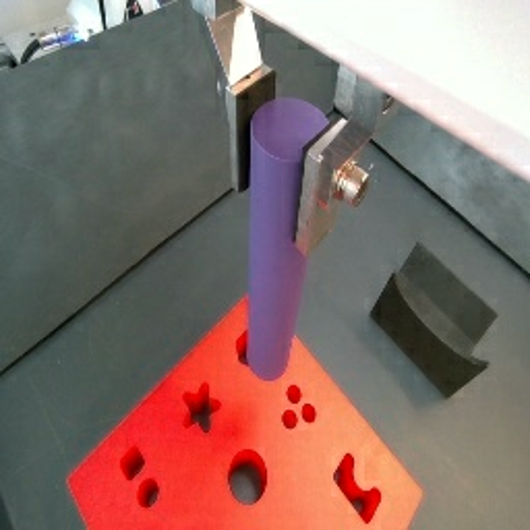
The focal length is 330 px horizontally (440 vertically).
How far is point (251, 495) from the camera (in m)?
0.320
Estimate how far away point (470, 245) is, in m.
0.508
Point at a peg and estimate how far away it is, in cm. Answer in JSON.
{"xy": [276, 241], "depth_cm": 15.6}
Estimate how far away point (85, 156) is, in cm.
38.3
